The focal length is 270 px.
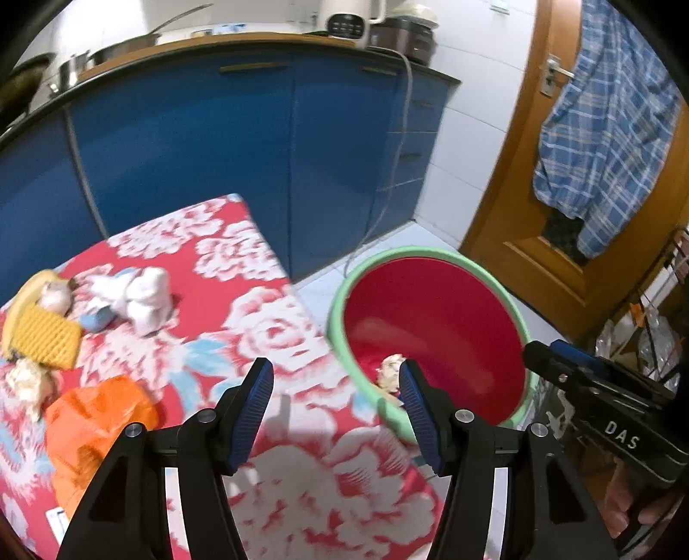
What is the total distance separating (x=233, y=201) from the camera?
342mm

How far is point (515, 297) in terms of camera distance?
41.25 inches

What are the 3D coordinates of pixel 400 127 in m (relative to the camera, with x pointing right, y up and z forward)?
(0.218, 0.587, 0.784)

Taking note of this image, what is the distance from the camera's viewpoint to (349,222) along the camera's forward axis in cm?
95.1

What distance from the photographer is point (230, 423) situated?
7.2cm

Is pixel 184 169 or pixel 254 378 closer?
pixel 254 378

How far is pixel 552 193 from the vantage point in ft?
2.264

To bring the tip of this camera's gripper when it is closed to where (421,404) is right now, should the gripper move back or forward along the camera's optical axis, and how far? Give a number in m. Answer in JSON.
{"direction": "back", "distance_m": 0.044}

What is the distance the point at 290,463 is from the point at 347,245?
0.944 meters

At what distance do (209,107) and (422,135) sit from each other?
84.7 centimetres

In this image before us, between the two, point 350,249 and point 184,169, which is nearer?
point 184,169

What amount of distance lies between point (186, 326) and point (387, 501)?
0.210 meters

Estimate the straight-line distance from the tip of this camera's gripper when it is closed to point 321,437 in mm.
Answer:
70

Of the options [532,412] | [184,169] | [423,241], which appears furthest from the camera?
[423,241]

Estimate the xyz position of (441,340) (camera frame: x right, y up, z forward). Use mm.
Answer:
(168, -75, 409)

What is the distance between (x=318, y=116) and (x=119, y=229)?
52.5 cm

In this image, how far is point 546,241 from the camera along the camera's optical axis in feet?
2.712

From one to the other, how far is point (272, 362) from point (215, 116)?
47.9 cm

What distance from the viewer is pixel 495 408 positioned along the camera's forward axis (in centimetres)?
25.9

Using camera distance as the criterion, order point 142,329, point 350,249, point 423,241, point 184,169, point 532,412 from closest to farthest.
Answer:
point 142,329 → point 184,169 → point 532,412 → point 350,249 → point 423,241

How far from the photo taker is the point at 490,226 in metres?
0.978

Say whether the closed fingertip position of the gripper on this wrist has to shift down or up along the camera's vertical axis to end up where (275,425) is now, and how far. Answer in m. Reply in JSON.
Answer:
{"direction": "down", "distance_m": 0.055}

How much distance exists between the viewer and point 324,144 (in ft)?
2.067

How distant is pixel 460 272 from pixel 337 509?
31.1 centimetres

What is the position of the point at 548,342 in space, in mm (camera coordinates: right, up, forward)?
(935, -213, 899)

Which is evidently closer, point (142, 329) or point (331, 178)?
point (142, 329)

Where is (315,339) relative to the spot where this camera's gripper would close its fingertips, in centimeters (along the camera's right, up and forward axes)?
(-1.9, -0.1, 8.2)
